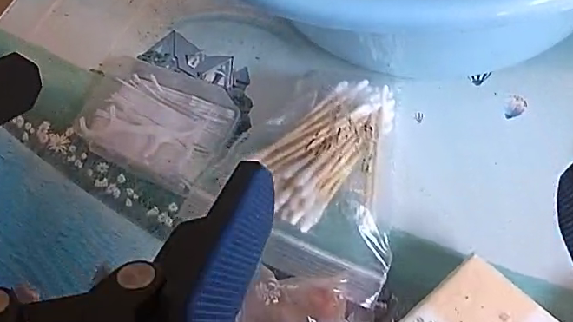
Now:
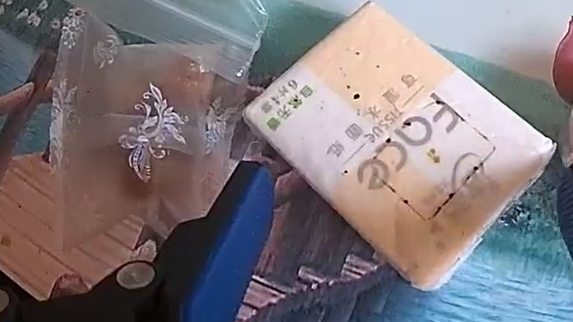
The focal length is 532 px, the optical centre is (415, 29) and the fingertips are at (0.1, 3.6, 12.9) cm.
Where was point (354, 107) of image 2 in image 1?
out of view
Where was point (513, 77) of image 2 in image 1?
[572, 294]
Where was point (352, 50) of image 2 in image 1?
[463, 295]
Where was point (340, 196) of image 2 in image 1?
out of view
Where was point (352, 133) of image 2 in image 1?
out of view
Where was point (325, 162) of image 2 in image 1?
out of view
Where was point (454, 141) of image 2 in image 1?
out of view
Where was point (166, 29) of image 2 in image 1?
[309, 266]
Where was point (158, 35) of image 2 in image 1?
[303, 271]
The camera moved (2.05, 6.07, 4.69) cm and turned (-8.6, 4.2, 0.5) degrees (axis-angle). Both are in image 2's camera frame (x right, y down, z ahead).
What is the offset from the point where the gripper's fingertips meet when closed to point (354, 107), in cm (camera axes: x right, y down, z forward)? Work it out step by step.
Same point in image 1: out of view, so can't triangulate
Depth by eye ≈ 12.6 cm
Right of the camera = (x − centre x) × depth ÷ focal length = (354 − 415) × 12.6 ÷ 532 = -1.4 cm
Down from the camera = (y − centre y) × depth ÷ focal length = (107 − 29) × 12.6 ÷ 532 = 1.8 cm
Offset = (right, down, depth) − fingertips = (-1.4, 1.8, 12.6) − (0.1, 3.6, 12.9) = (-1.5, -1.8, -0.3) cm
If I closed now, would that point be between the fingertips? maybe
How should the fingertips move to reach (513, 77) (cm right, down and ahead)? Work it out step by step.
Same point in image 1: (572, 294)
Lens distortion: too large to triangulate
Depth by eye ≈ 15.5 cm
Right of the camera = (x − centre x) × depth ÷ focal length = (513 − 415) × 15.5 ÷ 532 = 2.9 cm
Down from the camera = (y − centre y) × depth ÷ focal length = (77 − 29) × 15.5 ÷ 532 = 1.4 cm
Offset = (right, down, depth) − fingertips = (2.9, 1.4, 15.5) − (0.1, 3.6, 12.9) = (2.8, -2.2, 2.6) cm
If I closed now, would that point be between the fingertips? no
